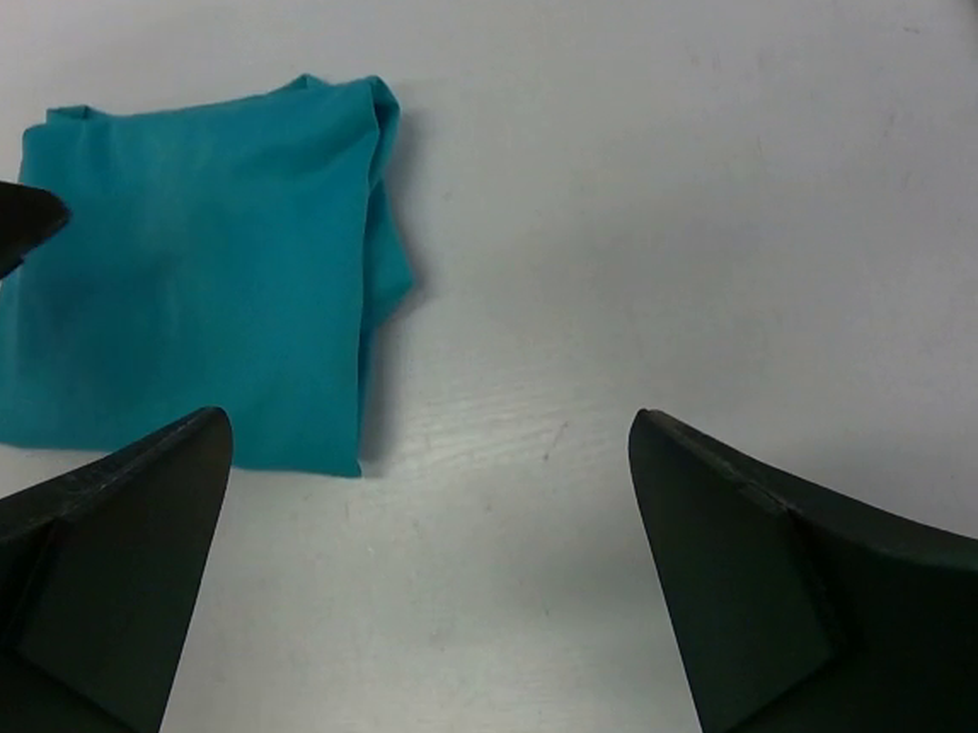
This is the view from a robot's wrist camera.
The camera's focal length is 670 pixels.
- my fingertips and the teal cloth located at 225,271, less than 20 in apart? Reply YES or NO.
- YES
